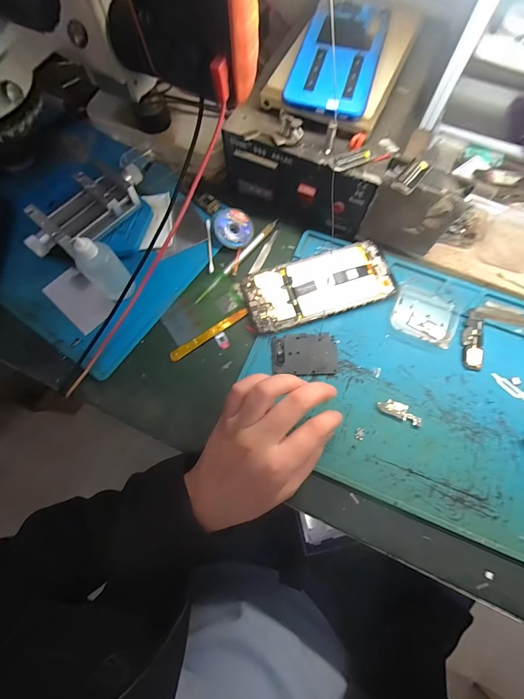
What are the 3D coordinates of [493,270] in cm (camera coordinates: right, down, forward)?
(27.1, -9.3, 35.3)

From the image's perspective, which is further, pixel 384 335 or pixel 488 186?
pixel 488 186

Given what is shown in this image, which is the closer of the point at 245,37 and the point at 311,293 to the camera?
the point at 245,37

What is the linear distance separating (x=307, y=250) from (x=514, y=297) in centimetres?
23.5

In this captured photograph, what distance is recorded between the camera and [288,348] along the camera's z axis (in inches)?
12.43

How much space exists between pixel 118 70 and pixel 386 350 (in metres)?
0.377

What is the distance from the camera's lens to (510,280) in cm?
34.8

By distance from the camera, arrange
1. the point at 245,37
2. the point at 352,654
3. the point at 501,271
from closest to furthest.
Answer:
the point at 245,37 < the point at 501,271 < the point at 352,654

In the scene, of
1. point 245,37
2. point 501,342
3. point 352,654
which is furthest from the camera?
point 352,654

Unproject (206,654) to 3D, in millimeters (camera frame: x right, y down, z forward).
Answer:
(-48, 266, 263)

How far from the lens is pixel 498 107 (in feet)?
1.399

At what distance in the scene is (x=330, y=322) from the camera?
32.5 cm

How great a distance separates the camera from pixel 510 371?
30.8 cm

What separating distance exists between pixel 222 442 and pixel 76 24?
1.146 feet

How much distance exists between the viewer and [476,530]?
10.47 inches

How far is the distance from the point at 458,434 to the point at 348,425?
0.347ft

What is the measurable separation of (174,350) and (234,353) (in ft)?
0.209

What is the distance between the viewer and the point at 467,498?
0.900 ft

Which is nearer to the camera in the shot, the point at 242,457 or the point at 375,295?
the point at 242,457

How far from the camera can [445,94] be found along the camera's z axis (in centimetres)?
36.5

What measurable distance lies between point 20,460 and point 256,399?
1272 mm

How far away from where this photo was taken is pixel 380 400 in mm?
302

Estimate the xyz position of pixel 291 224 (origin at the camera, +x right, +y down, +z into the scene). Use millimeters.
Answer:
(36, -149, 359)
